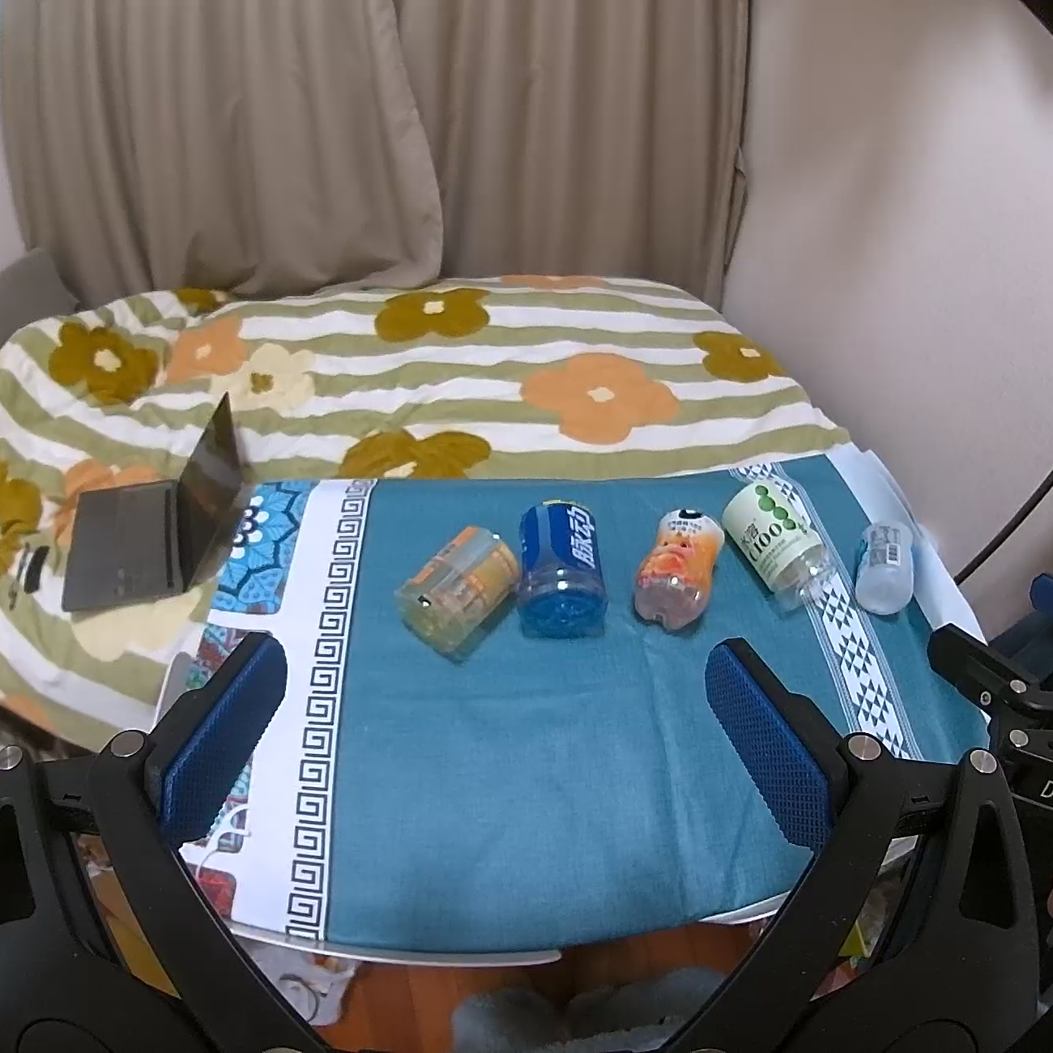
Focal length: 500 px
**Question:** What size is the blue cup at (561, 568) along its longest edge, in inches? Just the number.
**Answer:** 4.0

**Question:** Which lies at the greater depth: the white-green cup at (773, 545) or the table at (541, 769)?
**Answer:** white-green cup

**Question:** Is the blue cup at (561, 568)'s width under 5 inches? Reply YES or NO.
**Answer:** YES

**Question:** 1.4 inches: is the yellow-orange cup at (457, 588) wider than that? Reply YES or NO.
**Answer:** YES

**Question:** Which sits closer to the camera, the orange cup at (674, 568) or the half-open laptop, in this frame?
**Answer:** orange cup

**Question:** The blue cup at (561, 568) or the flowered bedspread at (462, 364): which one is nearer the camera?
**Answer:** blue cup

